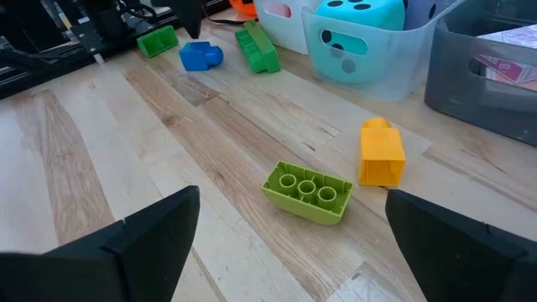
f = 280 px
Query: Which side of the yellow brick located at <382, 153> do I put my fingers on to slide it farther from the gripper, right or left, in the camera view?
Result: left
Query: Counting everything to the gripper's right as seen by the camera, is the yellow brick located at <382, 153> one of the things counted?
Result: yes
